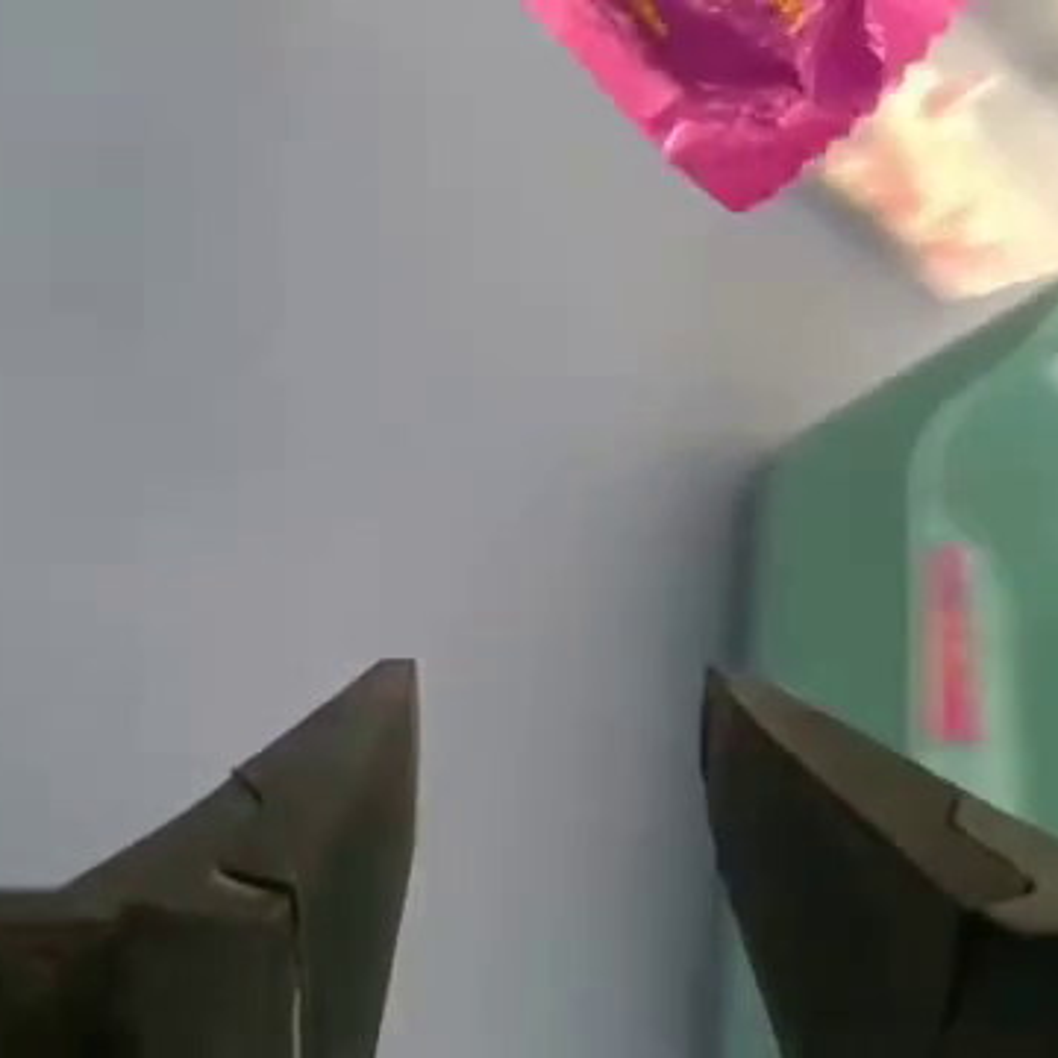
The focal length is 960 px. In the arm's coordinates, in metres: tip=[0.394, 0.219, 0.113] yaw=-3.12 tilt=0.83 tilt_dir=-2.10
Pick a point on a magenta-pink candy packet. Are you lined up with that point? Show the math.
Magenta-pink candy packet: pixel (745, 77)
Going straight down, the gripper lands at: (259, 768)
Error right in the image ≈ 0.007 m
Error up in the image ≈ 0.069 m
Image right, in the arm's axes = (cos(yaw), sin(yaw)) = (cos(-3.12), sin(-3.12)) = (-1.000, -0.022)
Image up, in the arm's axes = (-sin(yaw), cos(yaw)) = (0.022, -1.000)
Move = error right · image right + error up · image up = 0.007 · (-1.000, -0.022) + 0.069 · (0.022, -1.000) = (-0.005, -0.069) m
New position = tip + move = (0.394, 0.219) + (-0.005, -0.069) = (0.389, 0.150) m
Length of the move = √((-0.005)² + (-0.069)²) = 0.069 m
Lined up (within 0.02 m)? 0.069 ≥ 0.02, so no
